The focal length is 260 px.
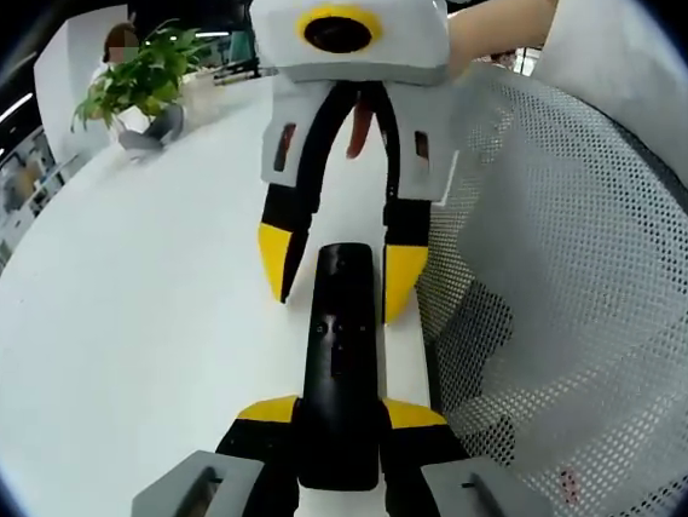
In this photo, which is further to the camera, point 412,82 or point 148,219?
point 148,219

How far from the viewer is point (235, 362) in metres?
0.136

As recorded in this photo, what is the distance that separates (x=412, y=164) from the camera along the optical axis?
4.25 inches

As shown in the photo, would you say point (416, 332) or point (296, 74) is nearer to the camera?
point (296, 74)

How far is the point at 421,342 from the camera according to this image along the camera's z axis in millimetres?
144

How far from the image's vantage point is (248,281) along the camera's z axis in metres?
0.177

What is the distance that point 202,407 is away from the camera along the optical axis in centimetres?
11.5

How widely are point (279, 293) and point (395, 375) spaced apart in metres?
0.083

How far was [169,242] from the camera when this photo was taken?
210 millimetres

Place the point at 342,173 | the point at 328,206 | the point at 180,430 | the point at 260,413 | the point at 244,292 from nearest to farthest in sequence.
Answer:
1. the point at 260,413
2. the point at 180,430
3. the point at 244,292
4. the point at 328,206
5. the point at 342,173

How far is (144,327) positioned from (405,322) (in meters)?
0.194

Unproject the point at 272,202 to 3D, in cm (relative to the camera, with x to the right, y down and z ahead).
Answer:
(-3.7, -2.9, 12.7)

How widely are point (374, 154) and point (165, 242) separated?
0.270 m

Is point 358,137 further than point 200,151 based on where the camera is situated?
No

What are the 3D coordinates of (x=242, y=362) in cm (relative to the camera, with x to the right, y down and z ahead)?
(-6.1, 6.2, 13.6)

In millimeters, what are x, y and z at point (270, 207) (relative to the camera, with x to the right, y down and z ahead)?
(-38, -27, 128)

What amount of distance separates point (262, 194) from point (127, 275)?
16.6 centimetres

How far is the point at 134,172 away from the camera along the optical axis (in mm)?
358

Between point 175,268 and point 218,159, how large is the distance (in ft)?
0.719

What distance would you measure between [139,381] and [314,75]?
0.210 m

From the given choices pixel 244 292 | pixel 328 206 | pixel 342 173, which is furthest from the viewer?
pixel 342 173

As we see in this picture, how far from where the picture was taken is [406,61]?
0.072 meters

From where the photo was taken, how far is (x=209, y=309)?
0.528 feet
